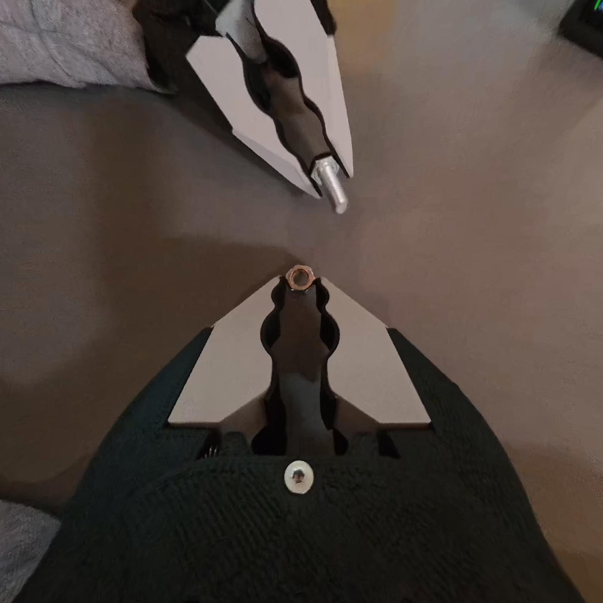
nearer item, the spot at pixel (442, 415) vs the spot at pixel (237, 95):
spot at pixel (442, 415)
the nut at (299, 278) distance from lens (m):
0.160
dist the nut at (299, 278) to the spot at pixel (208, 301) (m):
0.060
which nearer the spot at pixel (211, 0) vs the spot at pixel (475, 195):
spot at pixel (211, 0)
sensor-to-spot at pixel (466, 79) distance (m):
0.216
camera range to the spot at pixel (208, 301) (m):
0.162
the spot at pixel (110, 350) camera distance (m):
0.152
